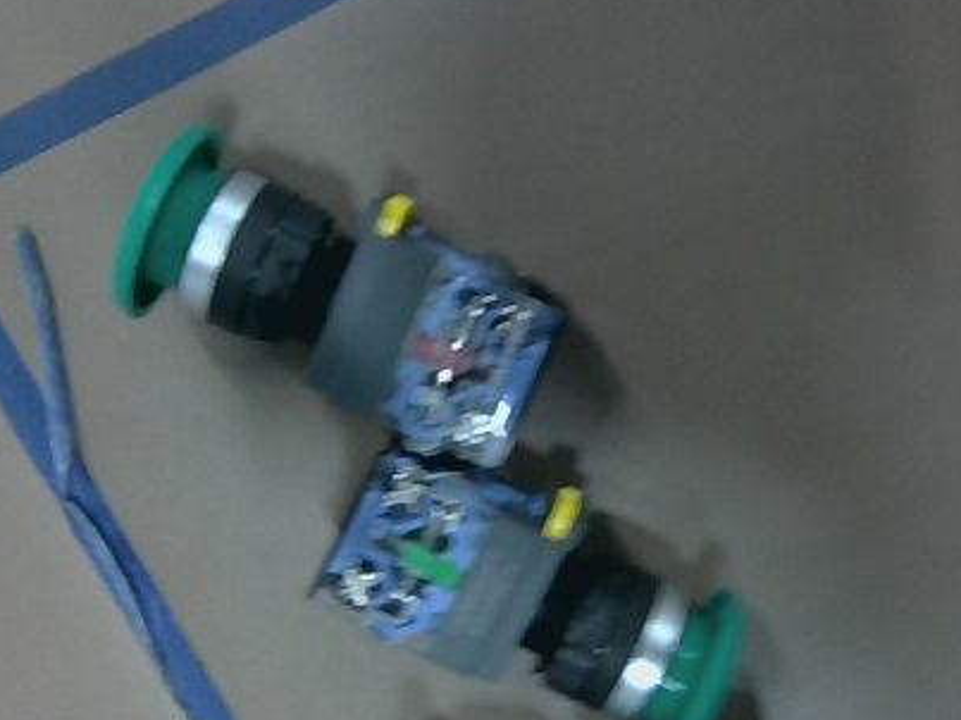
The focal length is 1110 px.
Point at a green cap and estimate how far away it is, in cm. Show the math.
Pixel: (177, 194)
Endpoints: (124, 312), (208, 127)
Size in the image = sqrt((208 - 124)**2 + (312 - 127)**2) = 203 px
True size ~ 3.6 cm
Distance = focal length * true size / size in the image = 1110 * 3.6 / 203 = 19.7 cm
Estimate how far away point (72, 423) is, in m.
0.232
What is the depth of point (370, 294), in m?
0.196
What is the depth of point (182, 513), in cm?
23.5
